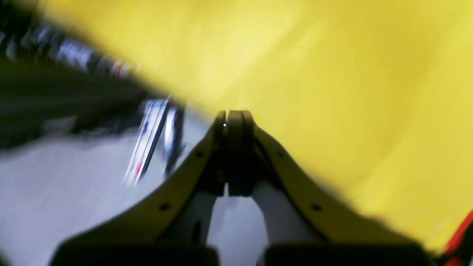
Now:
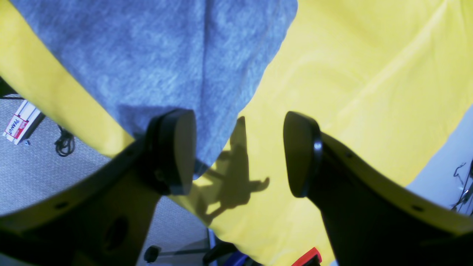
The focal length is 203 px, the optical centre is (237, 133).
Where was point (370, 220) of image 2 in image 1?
on the gripper
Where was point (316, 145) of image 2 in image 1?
moved
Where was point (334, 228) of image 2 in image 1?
on the gripper
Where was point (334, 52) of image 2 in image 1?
out of view
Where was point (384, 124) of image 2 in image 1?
out of view
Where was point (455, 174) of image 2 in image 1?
out of view
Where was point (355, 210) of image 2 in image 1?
on the gripper
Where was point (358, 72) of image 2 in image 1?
out of view
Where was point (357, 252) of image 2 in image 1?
on the gripper
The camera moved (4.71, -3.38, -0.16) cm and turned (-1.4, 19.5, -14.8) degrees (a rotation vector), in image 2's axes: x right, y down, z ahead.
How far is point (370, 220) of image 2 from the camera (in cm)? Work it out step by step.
In image 1: it moves with the camera, so can't triangulate
Depth by eye ≈ 6.0 cm
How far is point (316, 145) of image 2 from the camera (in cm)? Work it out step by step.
In image 1: it moved, so can't triangulate
Depth by eye ≈ 8.1 cm
